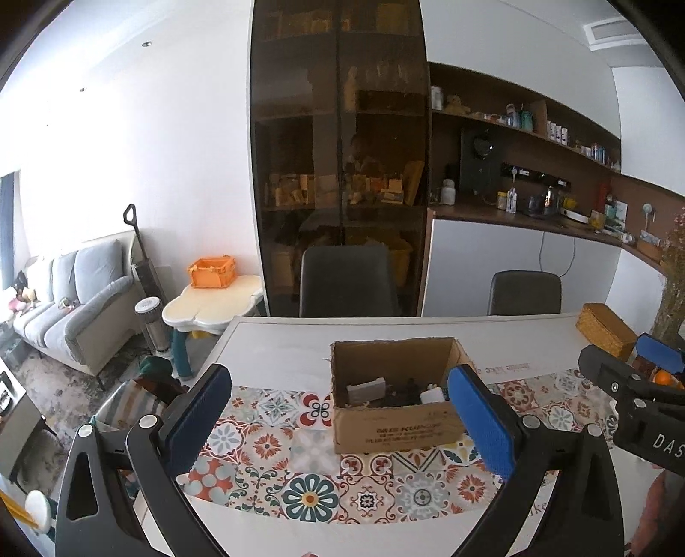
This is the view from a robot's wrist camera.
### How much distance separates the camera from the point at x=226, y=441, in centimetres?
42.1 cm

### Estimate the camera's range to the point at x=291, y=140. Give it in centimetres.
109.3 cm

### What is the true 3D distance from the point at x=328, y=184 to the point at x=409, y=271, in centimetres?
64.2 cm

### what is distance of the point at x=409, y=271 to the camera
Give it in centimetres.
142.2 cm

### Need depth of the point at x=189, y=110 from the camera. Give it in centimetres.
126.0 cm

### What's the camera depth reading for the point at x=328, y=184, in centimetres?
119.7 cm

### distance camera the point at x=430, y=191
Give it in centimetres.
114.4 cm

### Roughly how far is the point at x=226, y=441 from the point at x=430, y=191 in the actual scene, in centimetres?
124.5 cm

